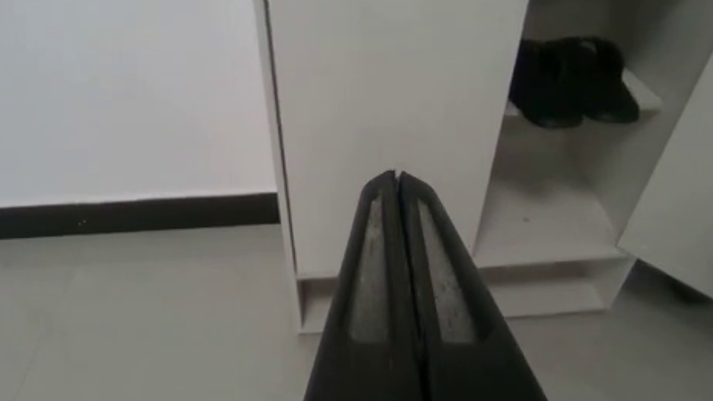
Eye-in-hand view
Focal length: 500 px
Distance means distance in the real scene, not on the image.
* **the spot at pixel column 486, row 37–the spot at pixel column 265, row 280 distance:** 0.610 m
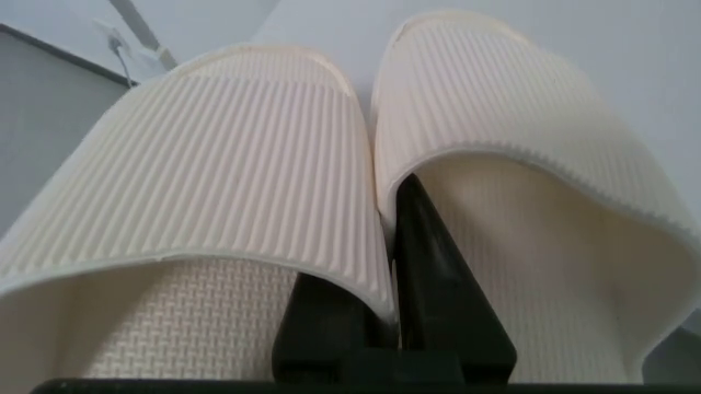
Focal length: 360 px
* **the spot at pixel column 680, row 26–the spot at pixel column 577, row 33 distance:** 0.077 m
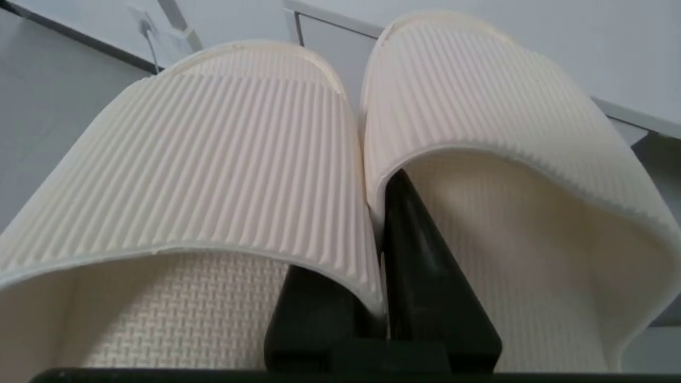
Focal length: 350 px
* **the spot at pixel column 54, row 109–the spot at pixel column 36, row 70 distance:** 0.232 m
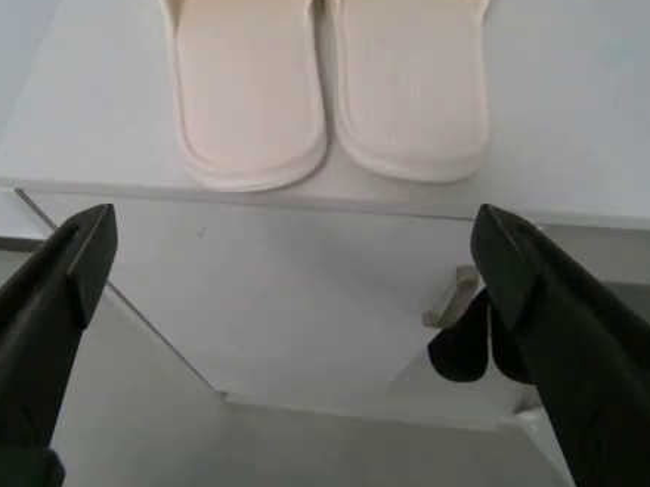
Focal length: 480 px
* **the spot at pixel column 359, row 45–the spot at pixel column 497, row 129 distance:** 0.104 m
